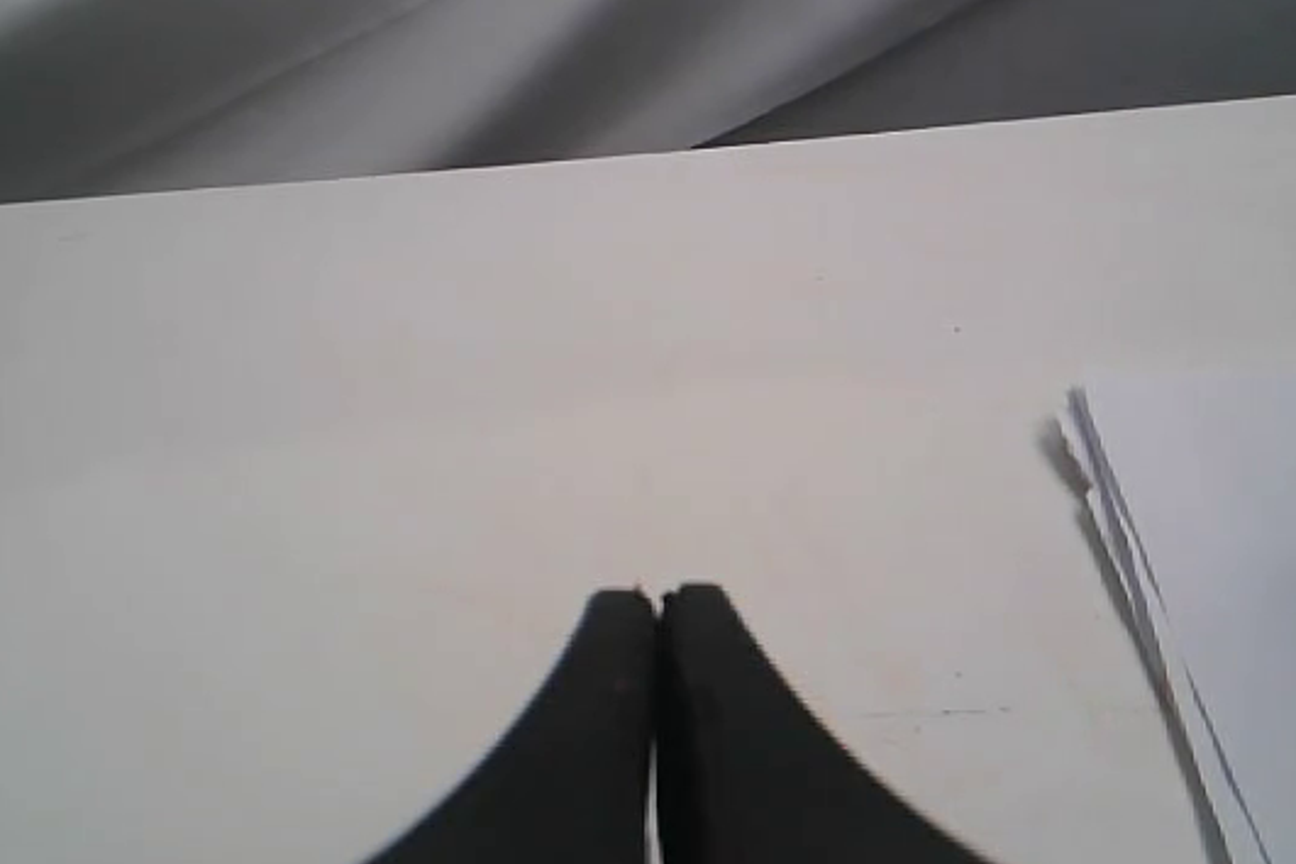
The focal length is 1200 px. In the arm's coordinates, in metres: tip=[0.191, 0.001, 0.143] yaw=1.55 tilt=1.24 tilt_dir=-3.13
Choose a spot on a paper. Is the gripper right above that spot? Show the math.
Paper: pixel (1287, 606)
Where the gripper would land: below the picture
Gap right in the picture ~ 0.161 m
Gap up in the picture ~ 0.152 m
Picture right, in the arm's axes = (cos(yaw), sin(yaw)) = (cos(1.55), sin(1.55)) = (0.021, 1.000)
Picture up, in the arm's axes = (-sin(yaw), cos(yaw)) = (-1.000, 0.021)
Move = gap right * picture right + gap up * picture up = 0.161 * (0.021, 1.000) + 0.152 * (-1.000, 0.021) = (-0.149, 0.164) m
Target = tip + move = (0.191, 0.001) + (-0.149, 0.164) = (0.042, 0.165) m
Distance to move = sqrt((-0.149)**2 + 0.164**2) = 0.222 m
Lined up (within 0.02 m)? 0.222 >= 0.02, so no
